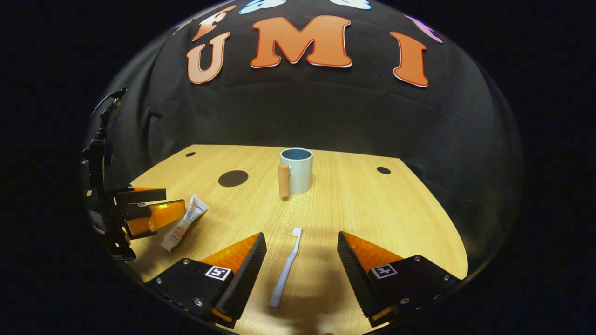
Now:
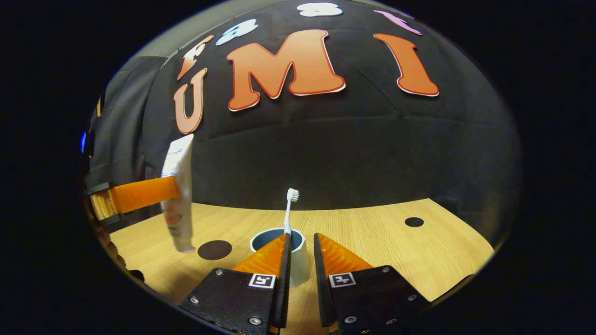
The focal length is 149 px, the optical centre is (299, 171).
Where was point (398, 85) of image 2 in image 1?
[393, 72]
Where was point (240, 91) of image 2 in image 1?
[263, 53]
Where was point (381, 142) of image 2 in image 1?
[367, 108]
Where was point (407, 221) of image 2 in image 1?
[378, 168]
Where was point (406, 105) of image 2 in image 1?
[395, 87]
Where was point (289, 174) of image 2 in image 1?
[291, 120]
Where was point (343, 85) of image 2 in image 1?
[350, 64]
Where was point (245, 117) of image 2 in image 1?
[263, 74]
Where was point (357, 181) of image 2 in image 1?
[344, 132]
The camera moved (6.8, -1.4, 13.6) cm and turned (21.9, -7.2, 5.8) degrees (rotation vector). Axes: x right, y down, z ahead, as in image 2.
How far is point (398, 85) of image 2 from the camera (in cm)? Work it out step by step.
Match in image 1: (393, 72)
Lens distortion: too large to triangulate
Depth ~ 26.5 cm
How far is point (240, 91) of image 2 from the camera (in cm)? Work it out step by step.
Match in image 1: (263, 53)
Lens distortion: too large to triangulate
Depth ~ 36.6 cm
